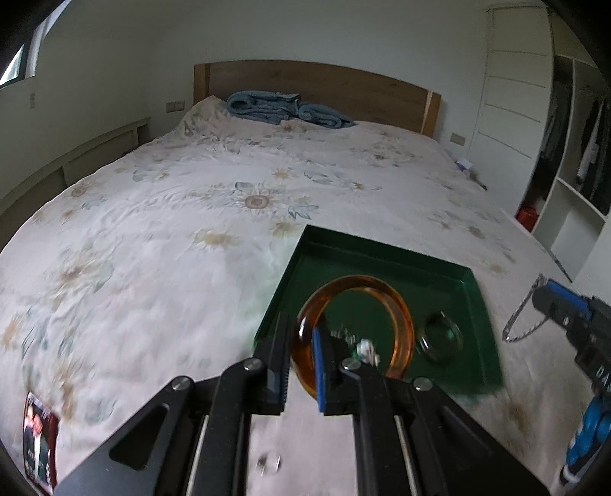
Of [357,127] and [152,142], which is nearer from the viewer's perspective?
[152,142]

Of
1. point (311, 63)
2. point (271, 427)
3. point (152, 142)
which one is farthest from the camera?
point (311, 63)

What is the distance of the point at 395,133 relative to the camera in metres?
1.22

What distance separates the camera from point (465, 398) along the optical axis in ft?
0.62

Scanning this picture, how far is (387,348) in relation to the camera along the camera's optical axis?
24.5 cm

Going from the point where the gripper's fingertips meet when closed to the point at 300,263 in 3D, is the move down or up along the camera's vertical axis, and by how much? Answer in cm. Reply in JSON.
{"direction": "up", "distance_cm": 2.5}

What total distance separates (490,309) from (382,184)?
0.47 metres

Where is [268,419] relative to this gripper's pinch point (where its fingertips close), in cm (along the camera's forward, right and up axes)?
(4.4, -3.1, -11.3)

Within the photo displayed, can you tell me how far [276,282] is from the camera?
0.30 meters

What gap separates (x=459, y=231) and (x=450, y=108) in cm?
167.0

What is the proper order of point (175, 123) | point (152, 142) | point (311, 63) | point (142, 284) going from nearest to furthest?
point (142, 284) < point (152, 142) < point (311, 63) < point (175, 123)

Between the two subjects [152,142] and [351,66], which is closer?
[152,142]

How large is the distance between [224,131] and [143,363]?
3.914ft

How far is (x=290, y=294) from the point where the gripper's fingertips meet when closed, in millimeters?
165

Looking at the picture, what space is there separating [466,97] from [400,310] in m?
2.21

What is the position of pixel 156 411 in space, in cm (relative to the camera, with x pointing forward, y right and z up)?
(5.0, -4.5, -4.7)

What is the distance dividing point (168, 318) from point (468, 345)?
1.290ft

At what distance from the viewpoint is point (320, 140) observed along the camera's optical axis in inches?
41.62

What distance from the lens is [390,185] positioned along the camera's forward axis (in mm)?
656

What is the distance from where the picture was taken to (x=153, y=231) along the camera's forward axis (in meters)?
0.36

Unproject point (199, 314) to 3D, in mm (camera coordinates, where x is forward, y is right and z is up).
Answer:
(250, -120, -68)

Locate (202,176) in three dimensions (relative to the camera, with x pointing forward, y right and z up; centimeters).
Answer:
(57.4, -27.4, 22.2)

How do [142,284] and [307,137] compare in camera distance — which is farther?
[307,137]

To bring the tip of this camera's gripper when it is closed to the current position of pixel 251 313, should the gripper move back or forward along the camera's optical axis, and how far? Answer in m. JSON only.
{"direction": "forward", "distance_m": 0.132}

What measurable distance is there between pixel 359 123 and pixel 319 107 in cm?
27.3

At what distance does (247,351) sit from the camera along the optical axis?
8.85 inches

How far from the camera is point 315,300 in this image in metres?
0.12
